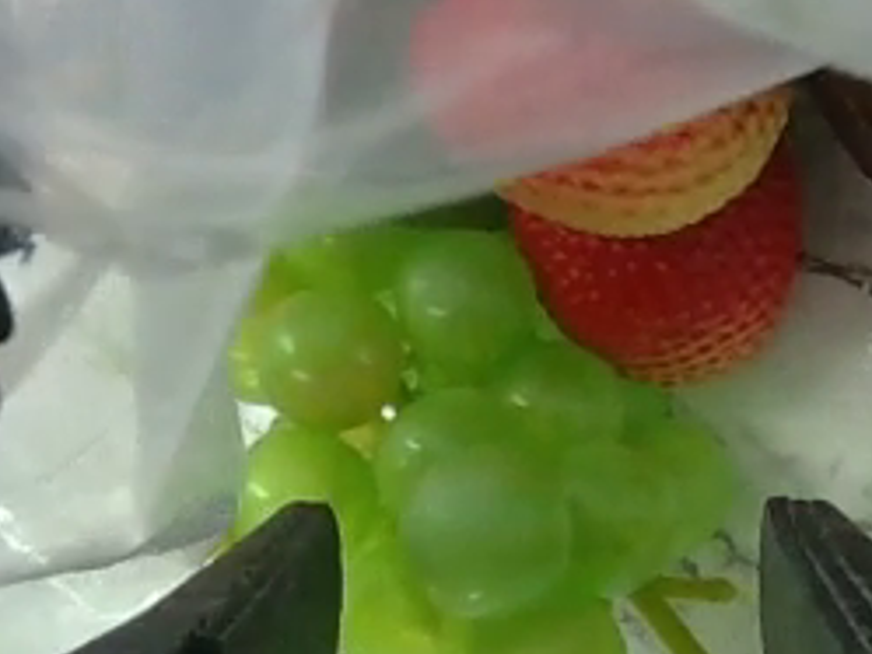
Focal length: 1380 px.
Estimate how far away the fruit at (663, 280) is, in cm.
17.3
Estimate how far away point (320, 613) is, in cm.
13.5
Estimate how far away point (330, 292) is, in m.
0.162
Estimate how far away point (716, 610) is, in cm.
19.2
